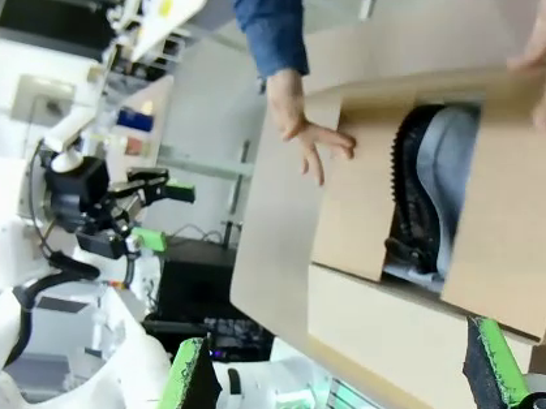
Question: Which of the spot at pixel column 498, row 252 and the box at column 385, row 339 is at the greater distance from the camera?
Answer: The box at column 385, row 339, I'd say.

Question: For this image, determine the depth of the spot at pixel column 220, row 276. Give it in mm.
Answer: Roughly 2125 mm.

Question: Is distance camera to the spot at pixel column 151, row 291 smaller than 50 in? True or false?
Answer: False.

